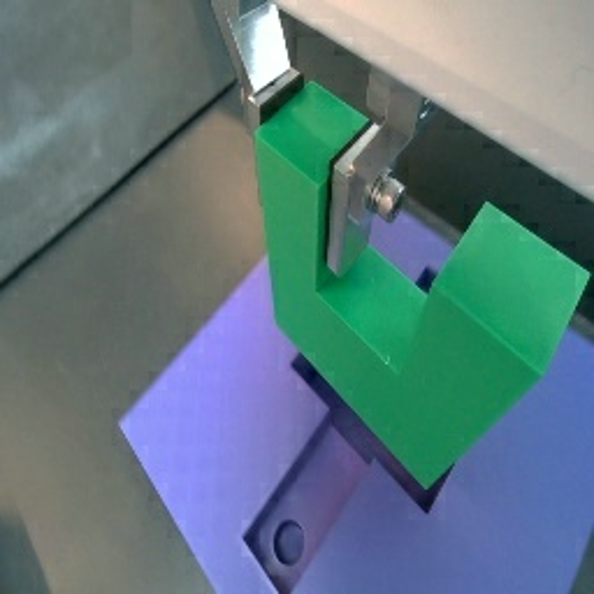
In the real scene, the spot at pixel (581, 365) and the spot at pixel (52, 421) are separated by 0.385 m, point to point.
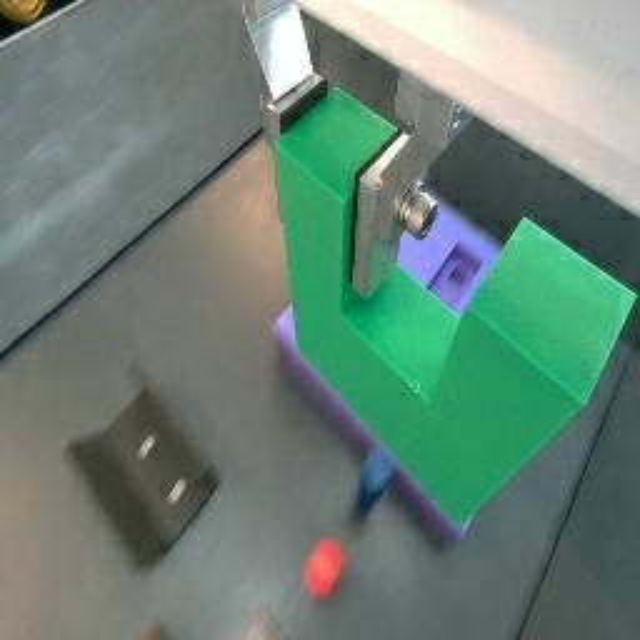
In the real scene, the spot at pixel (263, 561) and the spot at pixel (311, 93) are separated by 0.330 m, point to point.
